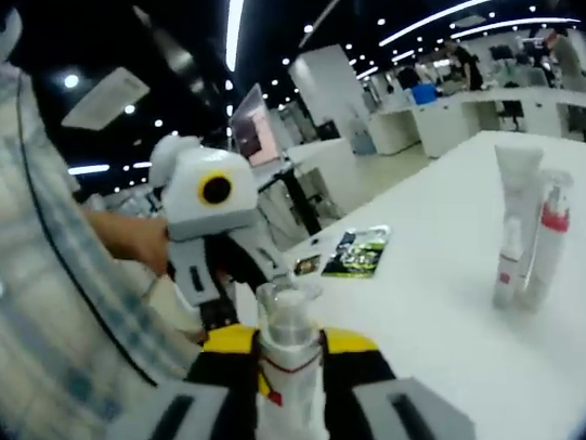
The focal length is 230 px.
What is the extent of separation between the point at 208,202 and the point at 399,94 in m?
3.46

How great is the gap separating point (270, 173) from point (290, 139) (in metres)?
4.94

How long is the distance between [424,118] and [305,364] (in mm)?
2996

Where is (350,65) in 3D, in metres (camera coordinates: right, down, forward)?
(1.224, -3.306, 3.910)

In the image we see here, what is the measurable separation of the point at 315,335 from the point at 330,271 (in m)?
0.33

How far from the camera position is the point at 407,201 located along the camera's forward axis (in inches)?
20.57

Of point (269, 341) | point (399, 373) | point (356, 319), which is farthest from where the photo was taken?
point (356, 319)

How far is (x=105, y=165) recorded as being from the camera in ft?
11.80

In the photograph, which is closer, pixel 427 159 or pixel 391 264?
pixel 391 264

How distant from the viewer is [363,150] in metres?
4.10

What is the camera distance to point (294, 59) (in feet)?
13.20

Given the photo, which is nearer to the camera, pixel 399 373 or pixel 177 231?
pixel 177 231

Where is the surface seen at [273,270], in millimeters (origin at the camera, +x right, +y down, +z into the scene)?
(-14, 37, 162)

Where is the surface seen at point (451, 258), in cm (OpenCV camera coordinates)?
(25.5, 5.9, 29.6)

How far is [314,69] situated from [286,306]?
4.91 m

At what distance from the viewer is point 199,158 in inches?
5.59

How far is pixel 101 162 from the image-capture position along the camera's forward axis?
337.1cm

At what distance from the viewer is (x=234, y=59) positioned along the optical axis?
2810 millimetres

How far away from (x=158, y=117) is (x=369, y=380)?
190.32 inches

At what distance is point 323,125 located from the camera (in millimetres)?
4540

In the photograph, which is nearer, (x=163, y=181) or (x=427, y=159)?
(x=163, y=181)

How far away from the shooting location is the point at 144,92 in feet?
6.88

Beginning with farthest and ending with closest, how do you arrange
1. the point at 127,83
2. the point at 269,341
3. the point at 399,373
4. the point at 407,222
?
the point at 127,83 → the point at 407,222 → the point at 399,373 → the point at 269,341
